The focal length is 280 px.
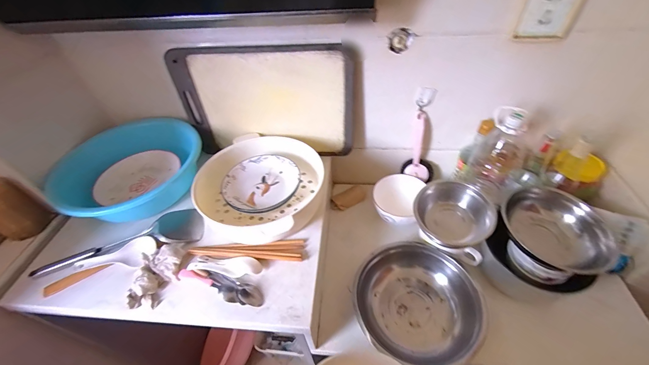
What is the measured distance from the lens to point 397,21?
0.57 meters

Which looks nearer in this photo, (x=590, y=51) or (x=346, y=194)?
(x=590, y=51)

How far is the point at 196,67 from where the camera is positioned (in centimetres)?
64.4

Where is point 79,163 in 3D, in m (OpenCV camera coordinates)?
(-0.579, -0.045, 0.670)

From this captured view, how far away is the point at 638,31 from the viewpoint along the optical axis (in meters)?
0.54

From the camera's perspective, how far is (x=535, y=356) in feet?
1.88

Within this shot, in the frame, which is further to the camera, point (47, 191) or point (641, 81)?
point (47, 191)

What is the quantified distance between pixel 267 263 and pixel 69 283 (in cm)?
39.0

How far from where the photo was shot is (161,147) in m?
0.77

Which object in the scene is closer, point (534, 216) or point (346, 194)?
point (534, 216)

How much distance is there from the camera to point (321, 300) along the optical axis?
2.168 feet

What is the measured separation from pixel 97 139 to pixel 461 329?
92.6cm

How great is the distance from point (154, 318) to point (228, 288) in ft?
0.45

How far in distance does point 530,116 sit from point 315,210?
564mm

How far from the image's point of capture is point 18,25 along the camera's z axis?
518 mm

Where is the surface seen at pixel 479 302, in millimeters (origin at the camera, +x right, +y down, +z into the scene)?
(307, 239, 564)

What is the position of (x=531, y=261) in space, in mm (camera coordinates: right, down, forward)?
(427, 163, 587)

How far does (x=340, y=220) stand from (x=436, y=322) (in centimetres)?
35.2

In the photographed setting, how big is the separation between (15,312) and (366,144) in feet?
2.70

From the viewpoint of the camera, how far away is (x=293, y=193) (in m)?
0.64

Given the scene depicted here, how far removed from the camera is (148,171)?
2.480 feet
